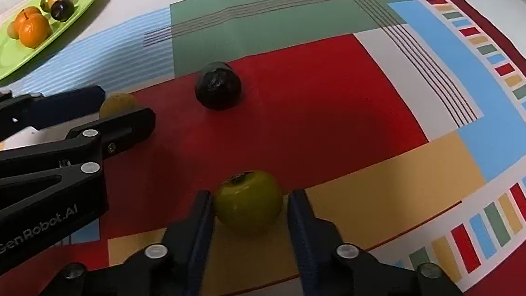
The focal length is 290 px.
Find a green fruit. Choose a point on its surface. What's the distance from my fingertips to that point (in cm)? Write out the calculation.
Where the fingertips would meet: pixel (253, 199), depth: about 12.9 cm
Green fruit: pixel (247, 202), depth: about 10.8 cm
Ahead = object depth - fingertip depth = 10.8 - 12.9 = -2.1 cm
Right of the fingertips: about -0.2 cm
Down from the fingertips: about -0.5 cm
Total distance = sqrt(ahead^2 + right^2 + down^2) = sqrt((-2.1)^2 + (-0.2)^2 + (-0.5)^2) = 2.2 cm
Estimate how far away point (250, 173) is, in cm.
11.7
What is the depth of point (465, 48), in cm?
17.6
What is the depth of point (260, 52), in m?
0.193
